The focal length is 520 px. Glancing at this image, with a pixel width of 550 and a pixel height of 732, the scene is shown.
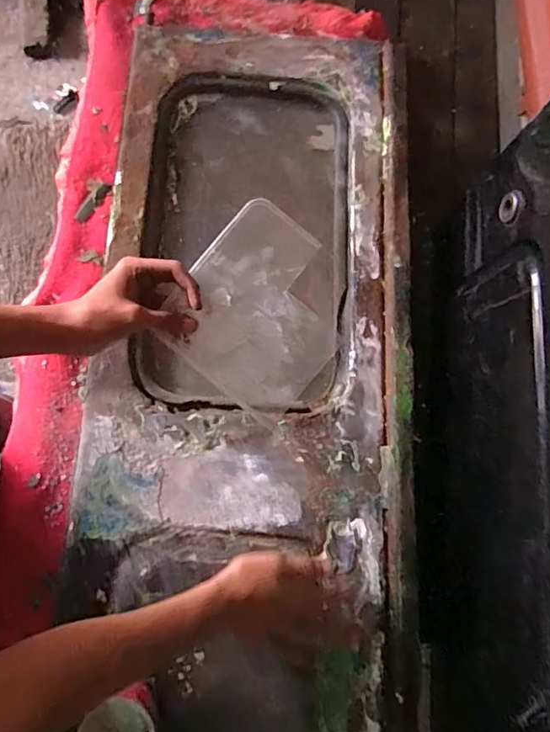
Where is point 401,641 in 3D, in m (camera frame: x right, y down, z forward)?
(0.131, 0.286, 0.591)

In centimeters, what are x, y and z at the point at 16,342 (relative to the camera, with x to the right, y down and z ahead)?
(-22.6, -2.2, 43.8)

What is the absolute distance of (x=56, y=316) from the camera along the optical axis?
438 mm

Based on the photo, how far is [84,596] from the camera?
0.58m

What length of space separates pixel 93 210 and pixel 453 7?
71.2 cm

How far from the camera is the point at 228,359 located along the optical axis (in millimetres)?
491

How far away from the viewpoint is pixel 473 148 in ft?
2.57

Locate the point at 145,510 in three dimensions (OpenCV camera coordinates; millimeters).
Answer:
(-147, 159, 594)

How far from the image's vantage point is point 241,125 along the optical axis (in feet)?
2.26

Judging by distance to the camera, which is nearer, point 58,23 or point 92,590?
point 92,590

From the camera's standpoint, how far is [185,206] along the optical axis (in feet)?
2.15

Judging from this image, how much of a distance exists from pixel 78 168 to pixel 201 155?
18.9 centimetres

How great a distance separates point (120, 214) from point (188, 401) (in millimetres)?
256

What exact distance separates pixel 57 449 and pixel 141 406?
13.4cm

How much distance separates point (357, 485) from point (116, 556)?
0.28 m

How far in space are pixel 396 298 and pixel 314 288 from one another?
102 mm

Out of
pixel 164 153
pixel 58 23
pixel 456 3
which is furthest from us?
pixel 58 23

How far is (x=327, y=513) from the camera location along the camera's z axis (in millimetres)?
613

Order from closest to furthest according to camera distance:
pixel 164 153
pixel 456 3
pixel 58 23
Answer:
pixel 164 153, pixel 456 3, pixel 58 23

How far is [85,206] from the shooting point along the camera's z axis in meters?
0.70

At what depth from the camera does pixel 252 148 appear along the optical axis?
69.0 cm
